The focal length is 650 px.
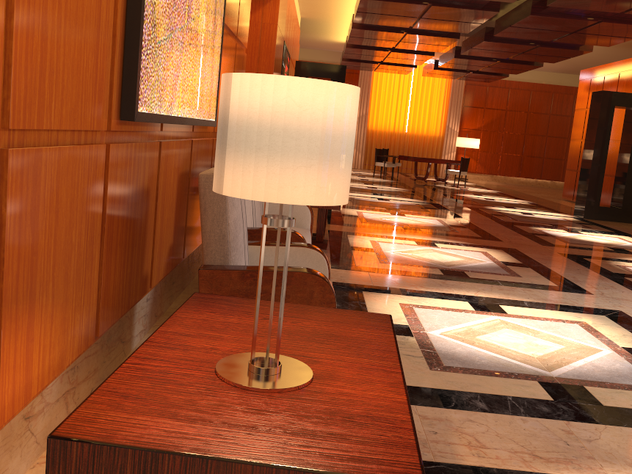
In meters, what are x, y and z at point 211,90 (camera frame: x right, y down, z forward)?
(-0.67, -0.94, 4.13)

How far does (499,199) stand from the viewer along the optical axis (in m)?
15.9

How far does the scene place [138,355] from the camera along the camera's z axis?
1703 millimetres

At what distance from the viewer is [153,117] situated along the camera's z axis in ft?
9.06

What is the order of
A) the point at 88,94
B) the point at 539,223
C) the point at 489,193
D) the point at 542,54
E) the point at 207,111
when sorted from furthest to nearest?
1. the point at 489,193
2. the point at 542,54
3. the point at 539,223
4. the point at 207,111
5. the point at 88,94

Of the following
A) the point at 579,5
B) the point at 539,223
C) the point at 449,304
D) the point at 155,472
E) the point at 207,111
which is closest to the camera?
the point at 155,472

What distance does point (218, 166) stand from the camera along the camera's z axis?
1.52 meters

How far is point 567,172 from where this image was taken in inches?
700

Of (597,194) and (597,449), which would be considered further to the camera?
(597,194)

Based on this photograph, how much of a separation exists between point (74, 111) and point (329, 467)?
54.6 inches

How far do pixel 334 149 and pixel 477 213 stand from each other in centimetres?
1082

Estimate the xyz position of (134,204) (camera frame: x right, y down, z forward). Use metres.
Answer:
(-0.79, -0.14, 2.83)

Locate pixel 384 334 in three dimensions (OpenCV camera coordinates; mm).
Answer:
(222, 313, 2113)

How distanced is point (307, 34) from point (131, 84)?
18702mm

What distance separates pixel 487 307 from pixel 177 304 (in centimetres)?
227

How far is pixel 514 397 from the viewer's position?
315 cm

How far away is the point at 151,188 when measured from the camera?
3.09 metres

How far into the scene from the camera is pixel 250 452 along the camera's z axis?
4.15 feet

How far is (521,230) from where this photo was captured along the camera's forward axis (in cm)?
988

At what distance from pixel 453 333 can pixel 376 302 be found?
2.37 ft

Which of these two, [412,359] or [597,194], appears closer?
[412,359]

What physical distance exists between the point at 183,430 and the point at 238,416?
5.4 inches

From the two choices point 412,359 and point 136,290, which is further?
point 412,359
